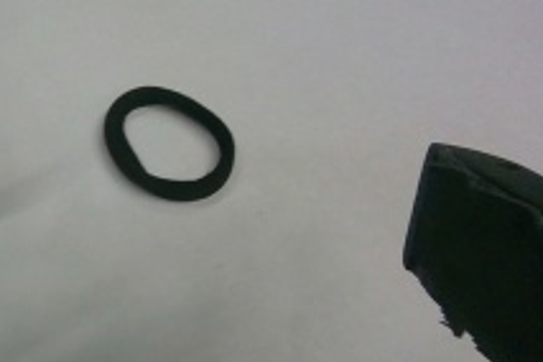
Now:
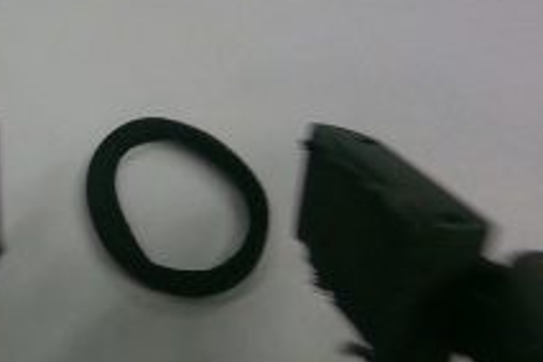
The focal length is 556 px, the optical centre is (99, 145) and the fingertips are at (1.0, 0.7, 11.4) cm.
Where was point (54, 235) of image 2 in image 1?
[80, 165]
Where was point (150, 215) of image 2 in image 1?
[150, 151]
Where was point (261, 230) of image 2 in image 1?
[229, 158]
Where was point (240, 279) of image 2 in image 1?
[217, 188]
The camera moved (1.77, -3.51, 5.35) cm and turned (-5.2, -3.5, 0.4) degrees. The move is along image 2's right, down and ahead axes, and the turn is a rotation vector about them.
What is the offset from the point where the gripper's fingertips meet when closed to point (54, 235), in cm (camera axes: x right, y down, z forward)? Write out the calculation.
In image 1: (80, 165)
Lens distortion: small
Corrected for the turn = (80, 165) rotated by (5.2, 3.5, -0.4) degrees = (114, 114)
Disparity in y = 114 - 235 = -121 px
Pixels from centre = 114 - 145 = -31 px
Depth = (focal length * move down - pixels from centre * move ahead) / disparity = (556 * (-3.51) - (-31) * 5.35) / (-121) = (-1951.56 - (-165.85)) / (-121) = -1785.71 / (-121) = 14.8 cm
Right of the camera = (x - centre x) * depth / focal length = (54 - 99) * 14.8 / 556 = -1.2 cm
Down from the camera = (y - centre y) * depth / focal length = (235 - 145) * 14.8 / 556 = 2.4 cm
From the fingertips = (right, down, depth) - fingertips = (-1.2, 2.4, 14.8) - (1.0, 0.7, 11.4) = (-2.2, 1.7, 3.4) cm
If I closed now, would that point be between the fingertips? no
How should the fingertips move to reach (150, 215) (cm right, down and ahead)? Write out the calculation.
In image 1: (150, 151)
Lens distortion: small
Corrected for the turn = (150, 151) rotated by (5.2, 3.5, -0.4) degrees = (185, 100)
Disparity in y = 100 - 215 = -115 px
Pixels from centre = 100 - 145 = -45 px
Depth = (focal length * move down - pixels from centre * move ahead) / disparity = (556 * (-3.51) - (-45) * 5.35) / (-115) = (-1951.56 - (-240.75)) / (-115) = -1710.81 / (-115) = 14.9 cm
Right of the camera = (x - centre x) * depth / focal length = (150 - 99) * 14.9 / 556 = 1.4 cm
Down from the camera = (y - centre y) * depth / focal length = (215 - 145) * 14.9 / 556 = 1.9 cm
From the fingertips = (right, down, depth) - fingertips = (1.4, 1.9, 14.9) - (1.0, 0.7, 11.4) = (0.4, 1.2, 3.5) cm
If I closed now, would that point be between the fingertips? no
